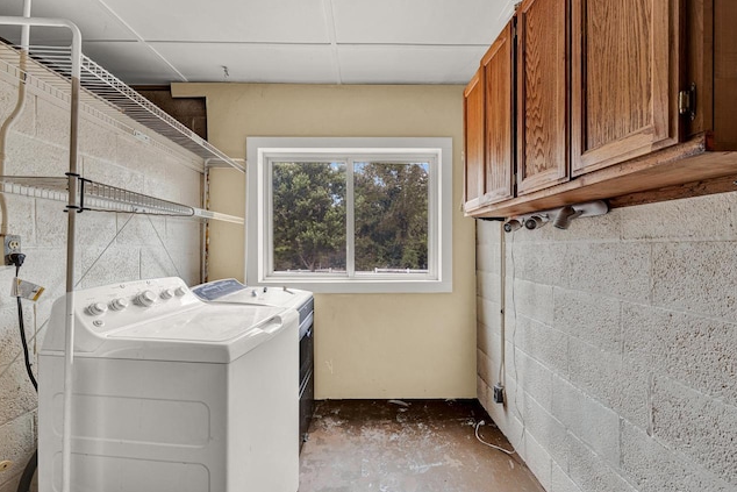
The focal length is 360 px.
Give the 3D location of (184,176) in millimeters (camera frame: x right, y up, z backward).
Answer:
(-1224, 464, -2422)

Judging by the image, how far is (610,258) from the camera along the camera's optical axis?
129 centimetres

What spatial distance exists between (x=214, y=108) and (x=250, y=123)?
0.91ft

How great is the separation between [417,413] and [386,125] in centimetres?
207

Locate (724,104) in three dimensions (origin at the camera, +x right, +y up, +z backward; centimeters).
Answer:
(63, 25, -65)

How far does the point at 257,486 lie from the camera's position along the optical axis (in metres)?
1.26

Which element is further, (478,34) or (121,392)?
(478,34)

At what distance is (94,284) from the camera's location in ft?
5.56

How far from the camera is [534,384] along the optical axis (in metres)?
1.88

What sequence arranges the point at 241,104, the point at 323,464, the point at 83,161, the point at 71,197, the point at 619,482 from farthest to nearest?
the point at 241,104 → the point at 323,464 → the point at 83,161 → the point at 619,482 → the point at 71,197

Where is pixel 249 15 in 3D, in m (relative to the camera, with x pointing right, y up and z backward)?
(-0.60, 1.16, -1.83)

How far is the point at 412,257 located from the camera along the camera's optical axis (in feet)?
9.39

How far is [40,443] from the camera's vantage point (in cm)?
119

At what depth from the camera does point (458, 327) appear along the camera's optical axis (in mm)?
2703

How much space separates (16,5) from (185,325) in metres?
1.74

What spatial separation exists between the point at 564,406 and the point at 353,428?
4.24ft

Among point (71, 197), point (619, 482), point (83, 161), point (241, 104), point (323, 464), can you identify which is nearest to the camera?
point (71, 197)

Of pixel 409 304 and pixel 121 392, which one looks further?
pixel 409 304

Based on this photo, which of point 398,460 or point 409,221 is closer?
point 398,460

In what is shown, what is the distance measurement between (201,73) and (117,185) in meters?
1.09

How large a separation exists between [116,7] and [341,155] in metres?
1.53

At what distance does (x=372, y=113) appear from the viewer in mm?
2678

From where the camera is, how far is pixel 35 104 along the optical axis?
140cm
